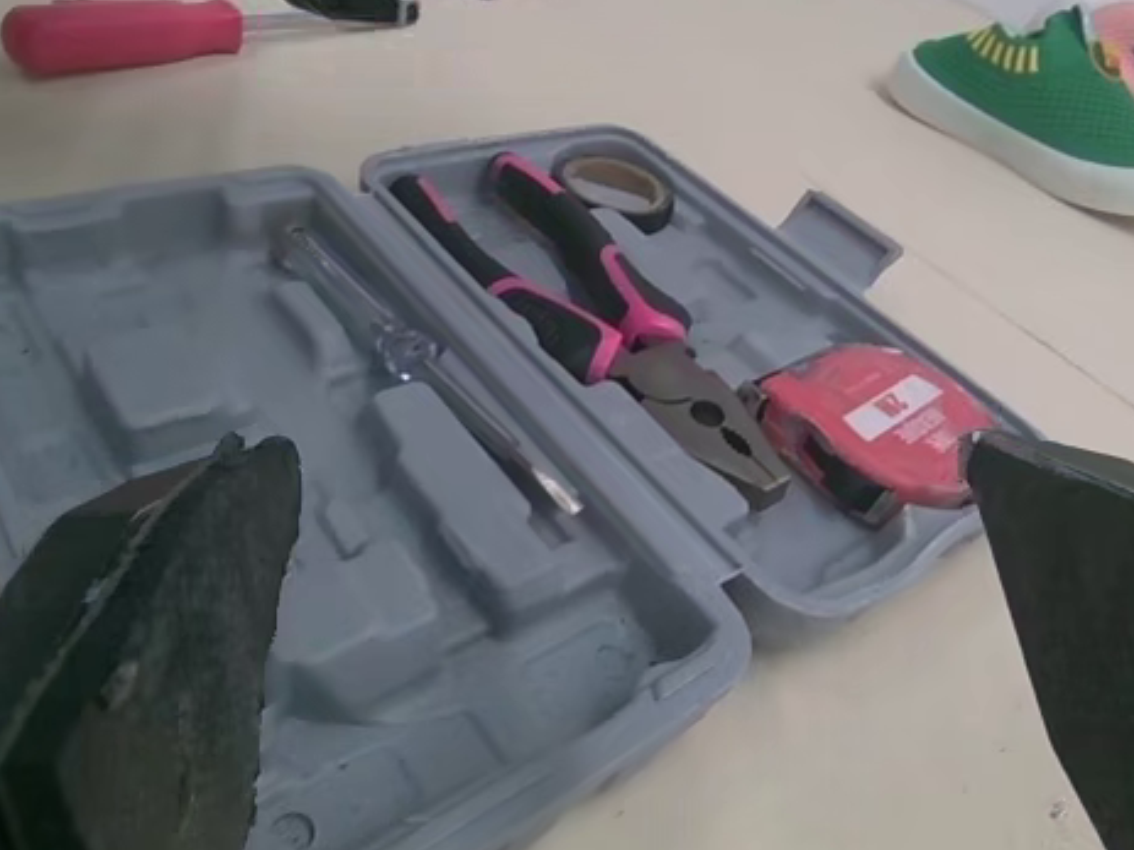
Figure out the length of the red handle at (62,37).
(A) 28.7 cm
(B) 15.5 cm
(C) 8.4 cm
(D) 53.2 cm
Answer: C
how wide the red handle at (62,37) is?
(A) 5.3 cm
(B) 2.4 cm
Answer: B
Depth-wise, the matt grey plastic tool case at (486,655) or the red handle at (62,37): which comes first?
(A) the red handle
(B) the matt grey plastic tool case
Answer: B
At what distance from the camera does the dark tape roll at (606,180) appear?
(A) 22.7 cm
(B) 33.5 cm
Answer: B
